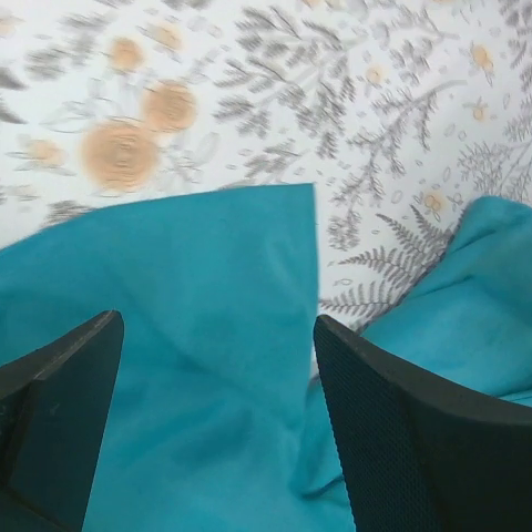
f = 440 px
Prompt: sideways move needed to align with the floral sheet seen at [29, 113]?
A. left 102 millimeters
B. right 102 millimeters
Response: A

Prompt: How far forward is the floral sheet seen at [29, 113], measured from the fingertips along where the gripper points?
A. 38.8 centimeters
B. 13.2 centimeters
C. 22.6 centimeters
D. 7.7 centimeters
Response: B

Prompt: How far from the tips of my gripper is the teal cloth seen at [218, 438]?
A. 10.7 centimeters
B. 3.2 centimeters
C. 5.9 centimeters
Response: A

